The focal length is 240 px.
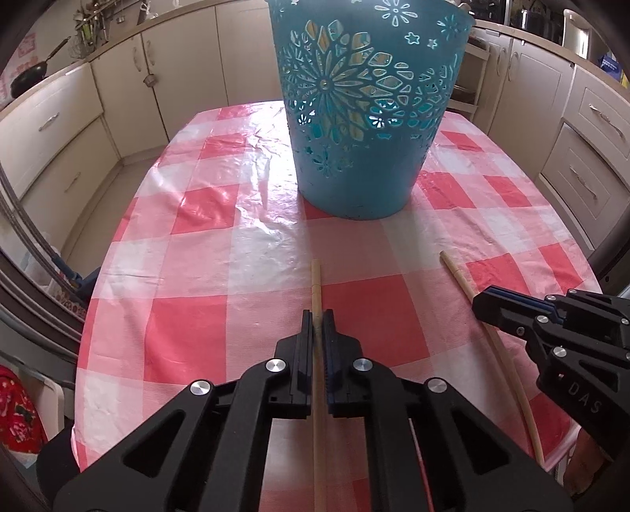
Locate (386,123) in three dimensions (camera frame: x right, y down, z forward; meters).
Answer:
(0.039, -0.070, 0.111)

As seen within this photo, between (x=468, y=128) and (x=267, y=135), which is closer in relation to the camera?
(x=267, y=135)

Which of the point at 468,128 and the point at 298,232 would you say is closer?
the point at 298,232

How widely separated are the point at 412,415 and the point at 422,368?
0.182 feet

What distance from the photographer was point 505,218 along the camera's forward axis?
0.183 m

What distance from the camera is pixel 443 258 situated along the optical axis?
15.6 cm

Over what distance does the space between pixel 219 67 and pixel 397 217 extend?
43.45 inches

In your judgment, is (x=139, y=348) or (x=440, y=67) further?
(x=139, y=348)

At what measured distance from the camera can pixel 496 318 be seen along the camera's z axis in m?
0.105

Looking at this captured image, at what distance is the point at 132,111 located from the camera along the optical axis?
0.814m

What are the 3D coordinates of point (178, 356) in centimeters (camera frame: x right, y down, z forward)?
(-7.6, 5.7, 11.3)

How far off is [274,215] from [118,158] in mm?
1486

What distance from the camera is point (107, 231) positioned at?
769 mm

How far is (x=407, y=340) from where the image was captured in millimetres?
122

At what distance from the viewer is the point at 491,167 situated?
243mm

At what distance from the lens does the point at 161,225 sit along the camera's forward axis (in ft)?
0.574

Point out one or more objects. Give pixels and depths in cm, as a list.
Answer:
- tall teal cut-out basket (366, 118): 11.0 cm
- red-and-white checked tablecloth (205, 323): 12.8 cm

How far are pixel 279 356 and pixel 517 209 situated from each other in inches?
10.87
